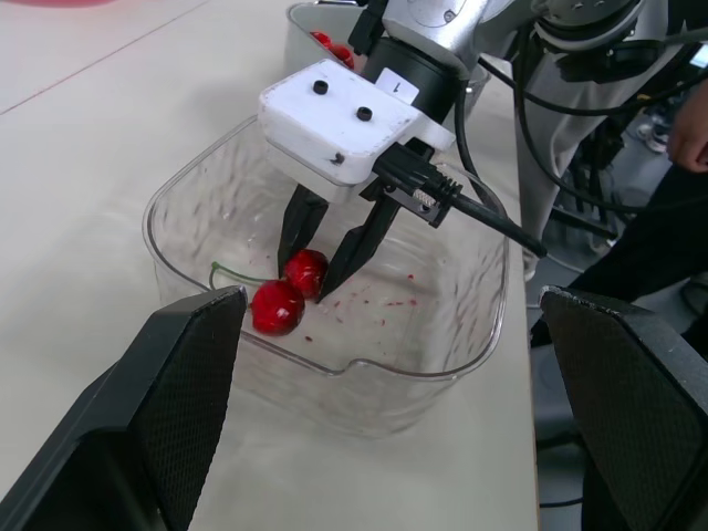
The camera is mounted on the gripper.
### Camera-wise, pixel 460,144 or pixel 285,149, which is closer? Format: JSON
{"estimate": "pixel 285,149"}

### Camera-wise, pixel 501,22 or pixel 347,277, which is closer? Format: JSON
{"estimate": "pixel 501,22"}

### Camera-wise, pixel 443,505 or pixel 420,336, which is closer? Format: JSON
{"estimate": "pixel 443,505"}

